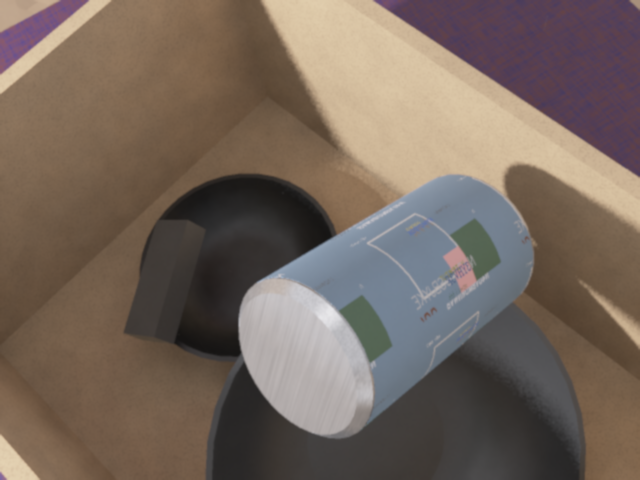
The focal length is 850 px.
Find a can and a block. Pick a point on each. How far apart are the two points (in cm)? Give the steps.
Can: at (383, 303), depth ≈ 30.3 cm
Block: at (165, 281), depth ≈ 48.3 cm
Difference in the image plane ≈ 11.0 cm
Depth difference = 48.3 − 30.3 = 18.0 cm
Distance = √(difference in the image plane² + depth difference²) = √(11.0² + 18.0²) = 21.1 cm
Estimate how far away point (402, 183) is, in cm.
52.7
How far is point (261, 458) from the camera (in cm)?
44.3
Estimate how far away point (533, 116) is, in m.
0.371
